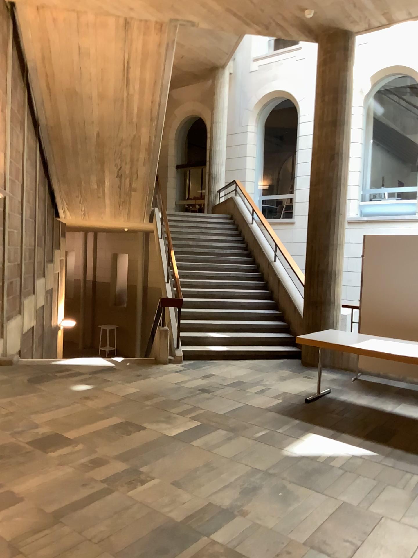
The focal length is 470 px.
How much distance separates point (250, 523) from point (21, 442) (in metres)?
1.99

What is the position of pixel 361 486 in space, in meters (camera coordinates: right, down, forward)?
(1.07, 1.48, 3.24)

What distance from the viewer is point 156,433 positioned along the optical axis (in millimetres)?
4023

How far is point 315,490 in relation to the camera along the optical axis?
124 inches

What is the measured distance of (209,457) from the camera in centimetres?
359

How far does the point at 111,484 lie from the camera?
10.3 ft

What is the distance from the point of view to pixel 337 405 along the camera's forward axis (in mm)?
4867

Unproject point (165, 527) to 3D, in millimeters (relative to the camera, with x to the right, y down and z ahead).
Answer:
(-246, 1463, 2678)

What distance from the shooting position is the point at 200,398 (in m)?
4.96

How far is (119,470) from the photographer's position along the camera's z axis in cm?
334

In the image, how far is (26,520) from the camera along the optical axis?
2707 millimetres

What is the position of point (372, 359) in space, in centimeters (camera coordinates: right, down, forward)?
(163, 86, 463)

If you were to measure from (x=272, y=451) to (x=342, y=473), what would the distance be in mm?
575

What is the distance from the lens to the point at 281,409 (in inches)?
185
